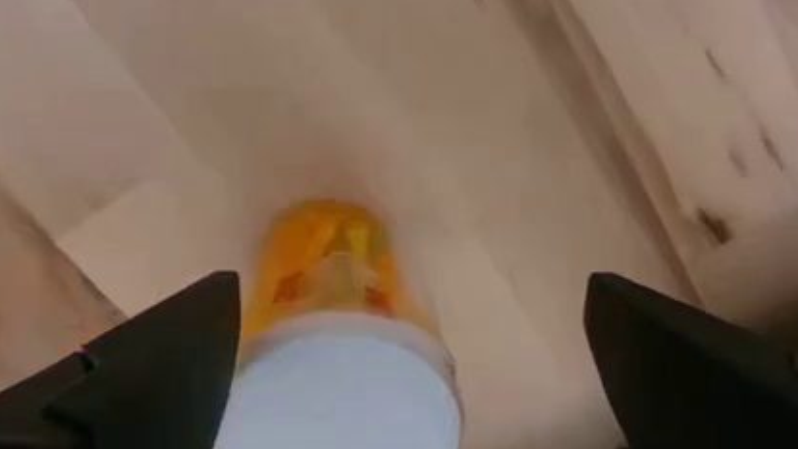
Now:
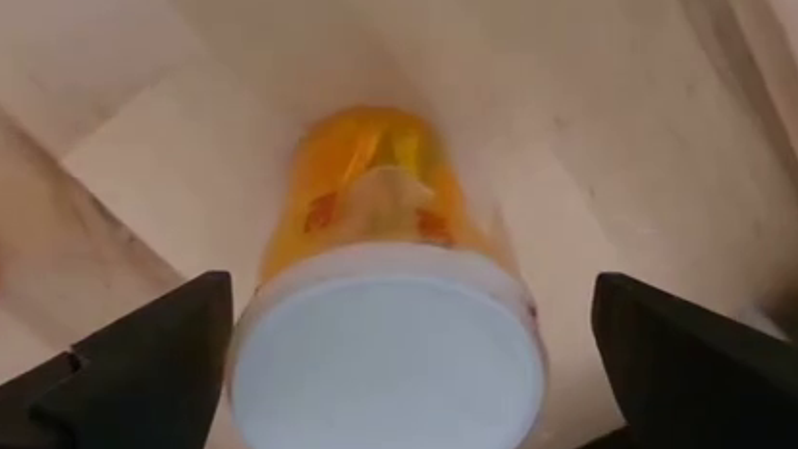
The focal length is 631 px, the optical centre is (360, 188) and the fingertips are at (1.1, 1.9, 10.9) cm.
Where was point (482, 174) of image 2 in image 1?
[418, 264]
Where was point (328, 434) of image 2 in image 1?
out of view
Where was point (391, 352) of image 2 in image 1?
[339, 402]
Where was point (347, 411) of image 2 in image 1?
out of view
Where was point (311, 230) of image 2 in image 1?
[278, 302]
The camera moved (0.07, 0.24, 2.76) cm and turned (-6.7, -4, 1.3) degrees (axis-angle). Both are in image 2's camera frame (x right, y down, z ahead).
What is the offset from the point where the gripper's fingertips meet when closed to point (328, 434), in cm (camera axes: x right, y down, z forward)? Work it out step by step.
Same point in image 1: out of view, so can't triangulate
Depth ≈ 9.3 cm
Right of the camera = (x − centre x) × depth / focal length = (328 − 360) × 9.3 / 631 = -0.5 cm
Down from the camera = (y − centre y) × depth / focal length = (434 − 188) × 9.3 / 631 = 3.6 cm
Offset = (right, down, depth) − fingertips = (-0.5, 3.6, 9.3) − (1.1, 1.9, 10.9) = (-1.6, 1.7, -1.6) cm
Is that point where the fingertips would close? maybe
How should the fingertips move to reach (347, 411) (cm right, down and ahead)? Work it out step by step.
Same point in image 1: out of view, so can't triangulate
Depth ≈ 9.1 cm
Right of the camera = (x − centre x) × depth / focal length = (347 − 360) × 9.1 / 631 = -0.2 cm
Down from the camera = (y − centre y) × depth / focal length = (411 − 188) × 9.1 / 631 = 3.2 cm
Offset = (right, down, depth) − fingertips = (-0.2, 3.2, 9.1) − (1.1, 1.9, 10.9) = (-1.3, 1.3, -1.8) cm
Is that point where the fingertips would close? yes
